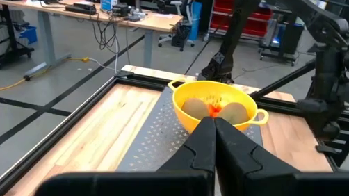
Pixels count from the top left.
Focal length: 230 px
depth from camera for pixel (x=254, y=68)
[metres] 3.49 m
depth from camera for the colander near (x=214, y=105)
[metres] 0.45 m
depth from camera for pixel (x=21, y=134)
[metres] 1.82 m
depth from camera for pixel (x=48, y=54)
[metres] 2.81 m
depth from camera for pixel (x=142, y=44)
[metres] 3.84 m
